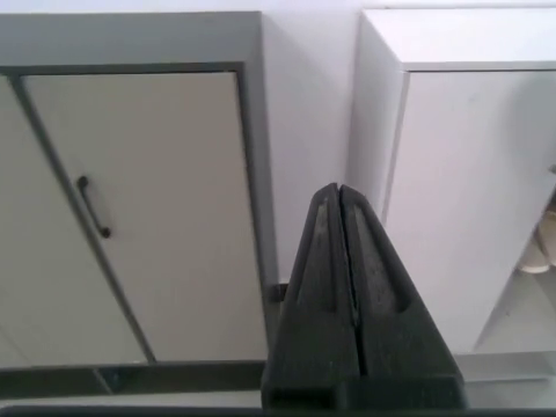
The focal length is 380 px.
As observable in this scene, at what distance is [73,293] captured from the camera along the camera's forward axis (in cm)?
70.1

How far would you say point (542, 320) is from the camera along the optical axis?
86.2 cm

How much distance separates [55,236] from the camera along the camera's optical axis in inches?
24.03

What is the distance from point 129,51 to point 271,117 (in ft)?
1.104

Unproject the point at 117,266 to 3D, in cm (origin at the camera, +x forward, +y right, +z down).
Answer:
(64.9, -26.3, 9.6)

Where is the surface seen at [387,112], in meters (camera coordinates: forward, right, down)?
(0.483, 0.139, -0.122)

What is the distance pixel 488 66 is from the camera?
1.343 ft

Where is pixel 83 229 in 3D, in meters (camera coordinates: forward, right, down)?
(0.597, -0.290, 0.032)

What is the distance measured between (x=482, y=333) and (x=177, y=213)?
2.411 ft

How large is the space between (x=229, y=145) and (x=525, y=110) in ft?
1.191

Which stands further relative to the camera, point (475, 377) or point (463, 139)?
point (475, 377)

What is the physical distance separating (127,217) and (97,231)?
0.178 ft

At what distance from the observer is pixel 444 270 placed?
0.635 metres

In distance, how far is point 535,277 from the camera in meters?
0.930

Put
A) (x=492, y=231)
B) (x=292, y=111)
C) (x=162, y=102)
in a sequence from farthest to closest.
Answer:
(x=292, y=111)
(x=492, y=231)
(x=162, y=102)

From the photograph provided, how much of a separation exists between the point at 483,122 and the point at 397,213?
16.7 cm

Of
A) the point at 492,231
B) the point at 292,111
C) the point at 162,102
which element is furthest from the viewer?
the point at 292,111

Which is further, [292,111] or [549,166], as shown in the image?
[292,111]

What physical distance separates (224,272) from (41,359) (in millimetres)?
521

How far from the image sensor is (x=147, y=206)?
56.1 cm

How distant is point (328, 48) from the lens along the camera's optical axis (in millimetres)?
679

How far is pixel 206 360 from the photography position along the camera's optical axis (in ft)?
2.748
